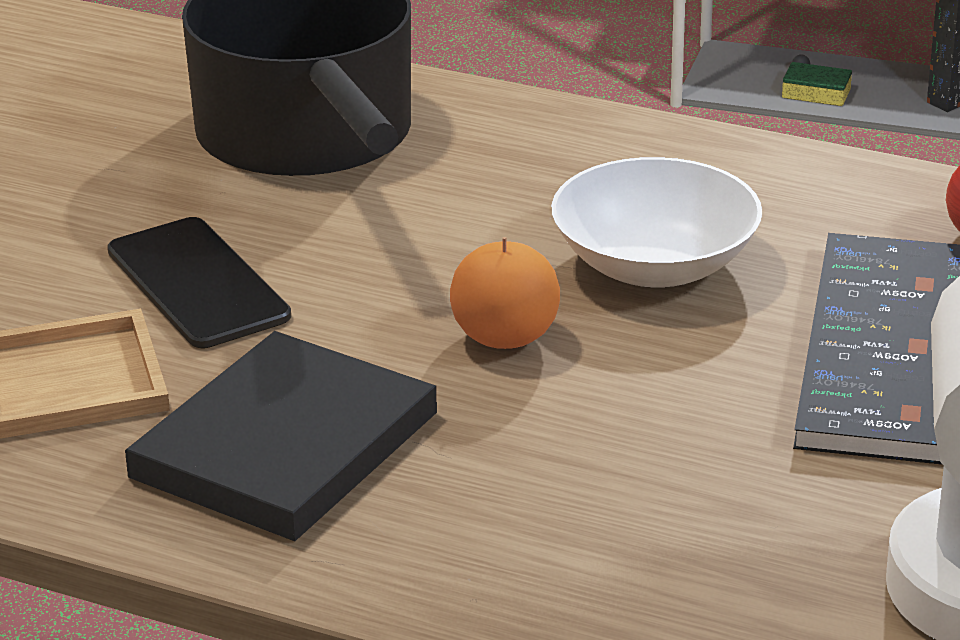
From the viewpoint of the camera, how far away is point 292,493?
1.496 m

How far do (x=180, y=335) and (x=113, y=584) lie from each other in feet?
0.829

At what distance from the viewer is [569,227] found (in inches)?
68.80

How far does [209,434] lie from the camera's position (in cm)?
154.8

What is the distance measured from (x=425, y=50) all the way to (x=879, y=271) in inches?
79.27

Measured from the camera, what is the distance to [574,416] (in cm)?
159.8

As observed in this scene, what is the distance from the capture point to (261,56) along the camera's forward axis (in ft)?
6.506

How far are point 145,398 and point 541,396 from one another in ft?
0.824

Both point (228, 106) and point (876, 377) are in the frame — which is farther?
point (228, 106)

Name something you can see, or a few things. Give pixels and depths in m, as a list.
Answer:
- box (282, 434): 1.547 m
- phone (199, 282): 1.724 m

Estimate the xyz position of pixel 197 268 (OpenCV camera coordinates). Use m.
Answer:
(-0.194, -0.035, 1.740)

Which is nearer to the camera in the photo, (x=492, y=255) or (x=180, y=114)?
(x=492, y=255)

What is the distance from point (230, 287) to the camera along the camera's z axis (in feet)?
5.638

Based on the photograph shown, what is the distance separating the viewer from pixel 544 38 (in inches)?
145.31

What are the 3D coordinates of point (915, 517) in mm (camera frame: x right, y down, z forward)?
(249, 113, 1448)

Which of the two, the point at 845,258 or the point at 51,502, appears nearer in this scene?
the point at 51,502

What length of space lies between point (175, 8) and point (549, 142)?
198.5 cm

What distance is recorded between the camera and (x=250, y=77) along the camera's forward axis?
1.825 meters
